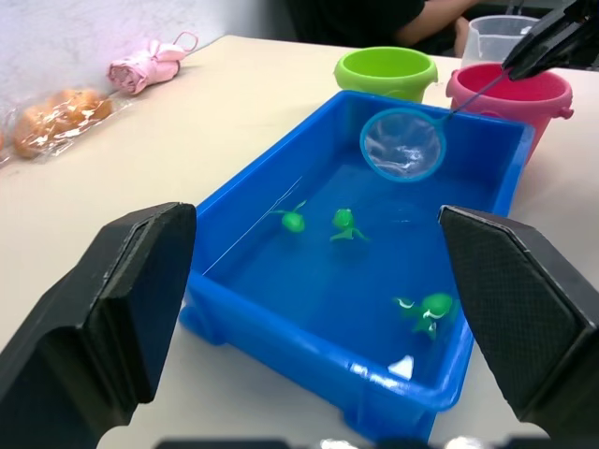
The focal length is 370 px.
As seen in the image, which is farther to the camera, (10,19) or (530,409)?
(10,19)

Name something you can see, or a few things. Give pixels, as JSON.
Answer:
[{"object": "pink bucket", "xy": [510, 95]}]

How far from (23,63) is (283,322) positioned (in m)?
0.552

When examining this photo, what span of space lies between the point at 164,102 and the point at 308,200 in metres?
0.371

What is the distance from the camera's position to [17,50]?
490mm

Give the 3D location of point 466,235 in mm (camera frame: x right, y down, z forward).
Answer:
(40, 3, 85)

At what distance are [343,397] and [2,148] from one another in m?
0.538

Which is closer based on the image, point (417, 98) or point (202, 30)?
point (417, 98)

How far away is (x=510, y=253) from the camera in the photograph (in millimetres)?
69

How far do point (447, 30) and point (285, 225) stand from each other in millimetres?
847

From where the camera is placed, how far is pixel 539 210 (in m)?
0.336

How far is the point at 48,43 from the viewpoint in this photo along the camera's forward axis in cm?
52.0

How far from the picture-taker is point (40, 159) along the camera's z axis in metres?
0.474

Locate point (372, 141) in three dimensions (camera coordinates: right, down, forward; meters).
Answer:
(0.070, -0.076, 0.341)

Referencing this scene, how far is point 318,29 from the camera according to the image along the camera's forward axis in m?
0.917

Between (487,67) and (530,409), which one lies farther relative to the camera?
(487,67)

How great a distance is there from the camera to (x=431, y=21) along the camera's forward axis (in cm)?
86.9

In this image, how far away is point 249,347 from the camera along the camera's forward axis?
0.759 feet
